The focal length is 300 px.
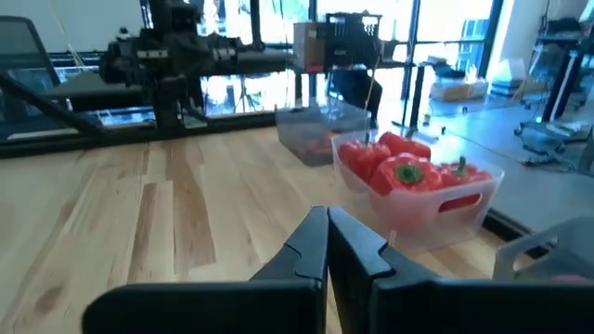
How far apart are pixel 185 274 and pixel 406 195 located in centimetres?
23.9

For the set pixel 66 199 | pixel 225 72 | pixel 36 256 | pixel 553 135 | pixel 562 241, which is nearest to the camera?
pixel 562 241

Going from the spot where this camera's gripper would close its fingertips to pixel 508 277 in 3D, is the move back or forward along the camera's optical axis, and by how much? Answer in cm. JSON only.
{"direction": "forward", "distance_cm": 11.0}

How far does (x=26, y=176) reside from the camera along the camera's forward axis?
51.2 centimetres

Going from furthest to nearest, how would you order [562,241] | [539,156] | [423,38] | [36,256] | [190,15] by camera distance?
1. [423,38]
2. [539,156]
3. [190,15]
4. [36,256]
5. [562,241]

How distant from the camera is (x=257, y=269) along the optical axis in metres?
0.316

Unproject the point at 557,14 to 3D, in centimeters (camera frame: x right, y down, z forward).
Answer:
(391.3, -236.1, 458.6)

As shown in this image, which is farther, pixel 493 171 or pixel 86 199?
pixel 86 199

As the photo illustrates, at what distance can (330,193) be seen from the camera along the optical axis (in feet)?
1.508

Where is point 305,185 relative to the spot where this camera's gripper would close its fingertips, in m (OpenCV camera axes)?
(-0.005, 0.009, 0.376)

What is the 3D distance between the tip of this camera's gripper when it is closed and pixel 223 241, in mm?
277

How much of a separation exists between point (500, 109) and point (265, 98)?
11.313 ft

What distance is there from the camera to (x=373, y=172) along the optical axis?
1.267 feet

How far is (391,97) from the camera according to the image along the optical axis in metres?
4.293

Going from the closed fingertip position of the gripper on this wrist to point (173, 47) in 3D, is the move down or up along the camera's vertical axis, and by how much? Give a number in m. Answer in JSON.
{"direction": "up", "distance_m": 0.220}

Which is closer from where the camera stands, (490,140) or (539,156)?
(539,156)

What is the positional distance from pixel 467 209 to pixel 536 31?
617.3 cm

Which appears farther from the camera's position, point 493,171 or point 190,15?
point 190,15

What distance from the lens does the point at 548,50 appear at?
4262 millimetres

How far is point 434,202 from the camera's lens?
0.984ft

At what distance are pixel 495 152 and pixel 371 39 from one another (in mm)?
1634

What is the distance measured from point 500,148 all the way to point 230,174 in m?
3.252

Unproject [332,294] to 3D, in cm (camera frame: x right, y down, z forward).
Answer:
(2.9, 11.9, 28.2)

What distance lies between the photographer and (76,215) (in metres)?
0.405

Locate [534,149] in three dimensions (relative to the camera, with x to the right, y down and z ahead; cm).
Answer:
(227.7, -17.9, 293.0)

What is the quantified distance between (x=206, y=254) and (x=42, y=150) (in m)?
0.512

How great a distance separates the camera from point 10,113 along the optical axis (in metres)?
1.784
